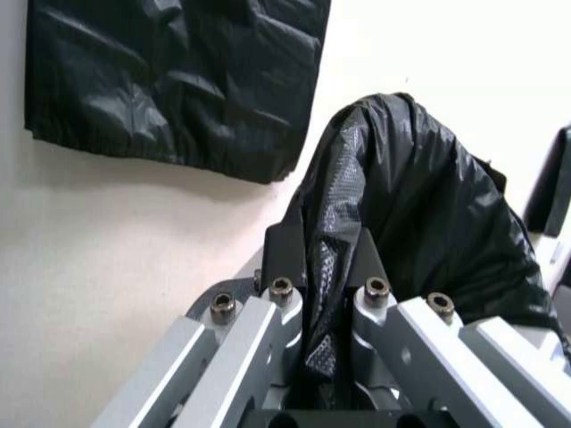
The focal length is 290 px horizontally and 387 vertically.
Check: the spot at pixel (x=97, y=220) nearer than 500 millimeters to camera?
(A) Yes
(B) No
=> A
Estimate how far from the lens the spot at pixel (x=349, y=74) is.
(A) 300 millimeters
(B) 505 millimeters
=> B
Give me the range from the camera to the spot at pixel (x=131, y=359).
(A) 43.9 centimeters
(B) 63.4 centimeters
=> A
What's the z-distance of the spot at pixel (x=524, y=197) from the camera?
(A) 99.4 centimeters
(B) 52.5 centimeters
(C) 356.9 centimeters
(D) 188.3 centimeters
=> A
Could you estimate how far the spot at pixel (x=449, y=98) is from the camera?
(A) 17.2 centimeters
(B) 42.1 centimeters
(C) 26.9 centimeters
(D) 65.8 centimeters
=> D
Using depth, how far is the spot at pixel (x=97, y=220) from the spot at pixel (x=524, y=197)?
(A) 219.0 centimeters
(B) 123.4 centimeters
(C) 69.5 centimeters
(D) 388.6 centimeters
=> B
